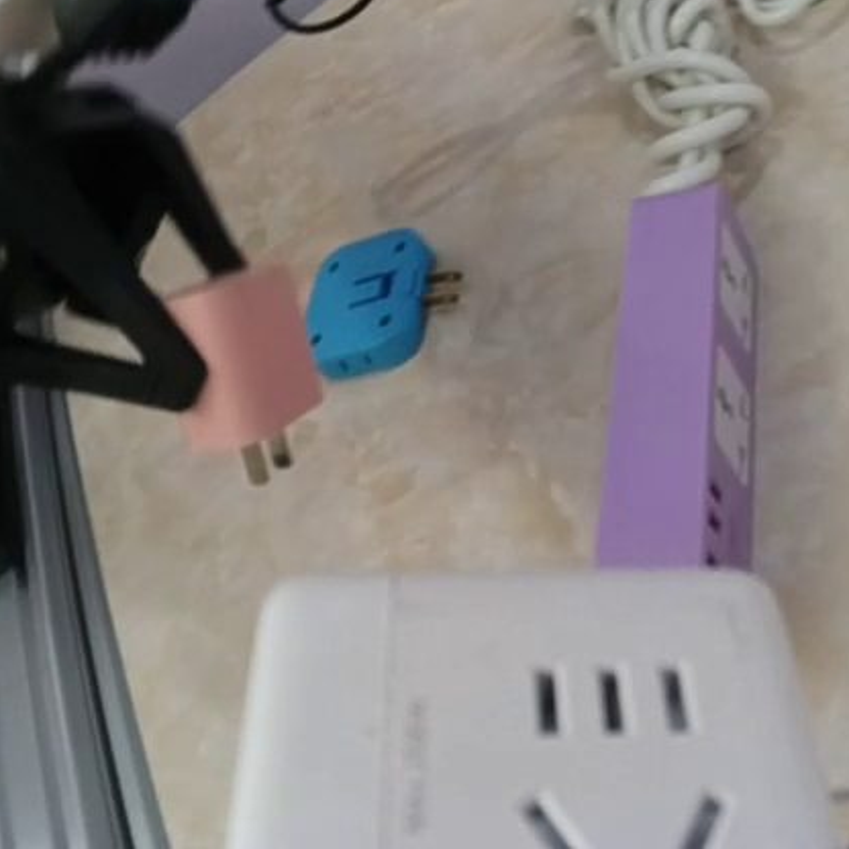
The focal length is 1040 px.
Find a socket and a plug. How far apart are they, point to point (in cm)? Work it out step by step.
Socket: at (568, 711), depth ≈ 9.7 cm
Plug: at (378, 288), depth ≈ 44.3 cm
Difference in the image plane ≈ 9.3 cm
Depth difference = 44.3 − 9.7 = 34.6 cm
Distance = √(difference in the image plane² + depth difference²) = √(9.3² + 34.6²) = 35.8 cm
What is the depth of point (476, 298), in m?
0.434
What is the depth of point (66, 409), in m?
0.544
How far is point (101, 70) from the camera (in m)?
0.652
